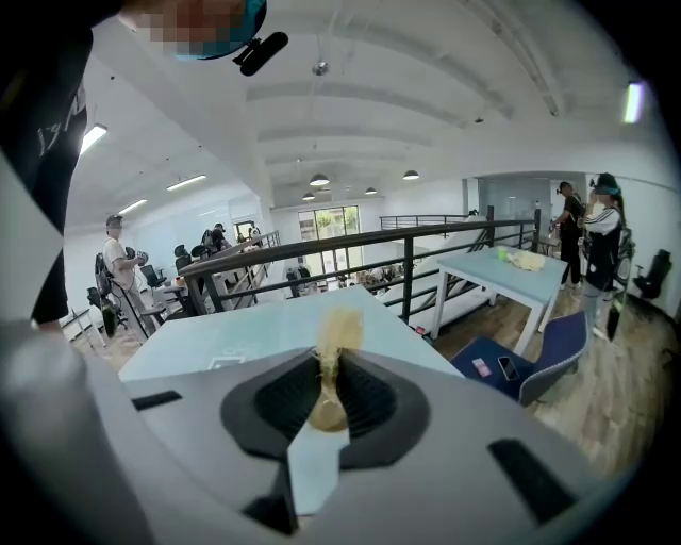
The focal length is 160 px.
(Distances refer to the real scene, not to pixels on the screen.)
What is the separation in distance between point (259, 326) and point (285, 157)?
5122mm

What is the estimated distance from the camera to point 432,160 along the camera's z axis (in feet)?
13.779

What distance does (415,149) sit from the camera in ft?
14.351

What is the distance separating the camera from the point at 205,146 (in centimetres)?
115.4

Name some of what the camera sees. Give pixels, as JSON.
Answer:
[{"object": "brush", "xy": [337, 333]}]

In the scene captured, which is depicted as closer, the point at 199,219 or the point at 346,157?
the point at 199,219

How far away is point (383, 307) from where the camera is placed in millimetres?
653

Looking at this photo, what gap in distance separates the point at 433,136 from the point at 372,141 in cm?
197.9

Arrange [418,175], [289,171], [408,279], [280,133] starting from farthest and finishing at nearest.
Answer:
[289,171] > [418,175] > [280,133] > [408,279]

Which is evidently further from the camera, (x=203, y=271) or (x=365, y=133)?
(x=365, y=133)

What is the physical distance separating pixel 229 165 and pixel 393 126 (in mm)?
4137

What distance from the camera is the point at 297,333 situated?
0.556 metres

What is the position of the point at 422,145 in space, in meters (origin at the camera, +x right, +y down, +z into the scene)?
(2.980, -4.211, 4.117)

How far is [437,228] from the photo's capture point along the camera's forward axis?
3.696ft

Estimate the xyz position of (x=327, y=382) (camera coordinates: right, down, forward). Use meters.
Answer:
(-0.004, 0.077, 0.099)

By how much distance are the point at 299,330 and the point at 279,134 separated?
4.458 metres

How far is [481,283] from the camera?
76.4 cm

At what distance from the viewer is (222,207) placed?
4015 mm
